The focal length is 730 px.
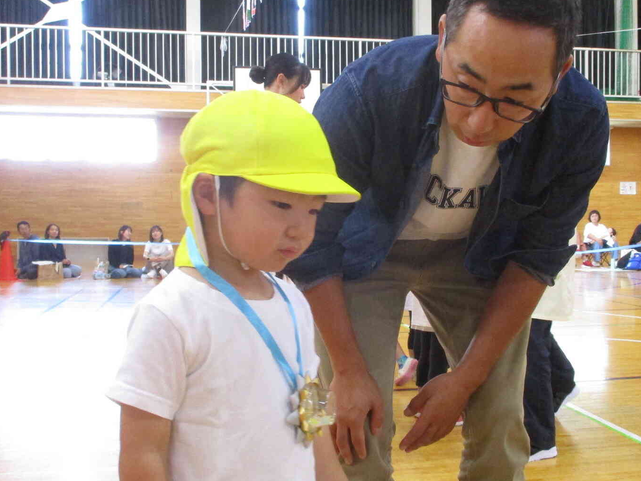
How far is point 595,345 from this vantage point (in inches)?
195

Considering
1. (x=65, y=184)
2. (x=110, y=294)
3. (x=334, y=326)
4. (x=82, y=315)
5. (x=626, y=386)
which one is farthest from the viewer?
(x=65, y=184)

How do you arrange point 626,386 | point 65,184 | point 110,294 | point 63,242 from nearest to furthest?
point 626,386 < point 110,294 < point 63,242 < point 65,184

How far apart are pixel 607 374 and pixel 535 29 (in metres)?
3.42

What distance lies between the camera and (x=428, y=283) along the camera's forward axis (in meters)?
1.55

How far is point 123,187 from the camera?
13567 millimetres

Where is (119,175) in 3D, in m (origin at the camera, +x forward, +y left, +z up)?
(13.55, 3.66, 1.18)

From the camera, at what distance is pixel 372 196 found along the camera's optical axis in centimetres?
142

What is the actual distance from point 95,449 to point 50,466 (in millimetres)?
212

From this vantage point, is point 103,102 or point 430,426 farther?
point 103,102

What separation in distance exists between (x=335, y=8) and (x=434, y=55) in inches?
543

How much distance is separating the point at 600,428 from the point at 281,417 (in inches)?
94.3

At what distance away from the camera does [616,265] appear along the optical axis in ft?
40.7

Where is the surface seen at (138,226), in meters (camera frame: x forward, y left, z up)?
(13.66, 3.35, 0.26)

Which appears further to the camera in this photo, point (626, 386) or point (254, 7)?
point (254, 7)

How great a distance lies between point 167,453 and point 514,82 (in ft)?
2.43

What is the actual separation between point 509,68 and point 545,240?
1.48 ft

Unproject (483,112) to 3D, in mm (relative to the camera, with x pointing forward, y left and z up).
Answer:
(1162, -261, 205)

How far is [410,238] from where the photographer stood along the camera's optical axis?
151 centimetres

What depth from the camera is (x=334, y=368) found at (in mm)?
1384

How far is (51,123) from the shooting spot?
13216 mm

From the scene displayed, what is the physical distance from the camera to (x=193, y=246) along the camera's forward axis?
1.07m
